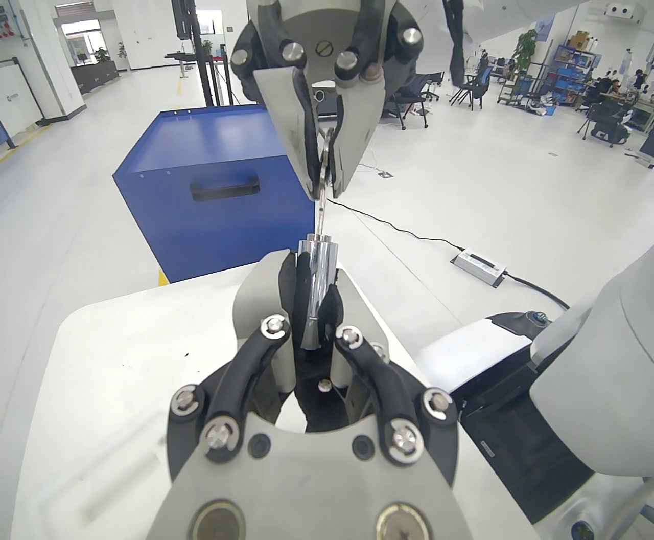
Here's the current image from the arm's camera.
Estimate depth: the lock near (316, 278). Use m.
Estimated at 0.108 m.

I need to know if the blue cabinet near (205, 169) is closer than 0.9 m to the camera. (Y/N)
Y.

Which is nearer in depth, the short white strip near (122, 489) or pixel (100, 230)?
The short white strip near (122, 489) is closest.

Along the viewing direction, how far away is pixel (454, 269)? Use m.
Estimated at 1.492 m.

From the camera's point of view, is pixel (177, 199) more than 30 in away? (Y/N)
N.

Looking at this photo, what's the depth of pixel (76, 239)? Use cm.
I'd estimate 163.1 cm.

